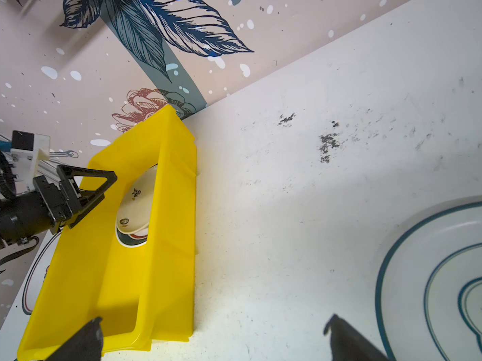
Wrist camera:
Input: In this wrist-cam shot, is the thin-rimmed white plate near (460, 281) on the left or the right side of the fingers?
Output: right
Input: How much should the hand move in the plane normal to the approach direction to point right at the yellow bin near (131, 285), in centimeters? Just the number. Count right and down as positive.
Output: [-14.3, 20.9]
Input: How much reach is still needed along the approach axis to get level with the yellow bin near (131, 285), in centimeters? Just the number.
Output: 22.5
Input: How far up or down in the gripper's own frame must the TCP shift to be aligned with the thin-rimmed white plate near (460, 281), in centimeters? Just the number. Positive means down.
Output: 5.2
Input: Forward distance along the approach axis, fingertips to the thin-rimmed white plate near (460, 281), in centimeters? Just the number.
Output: 7.4
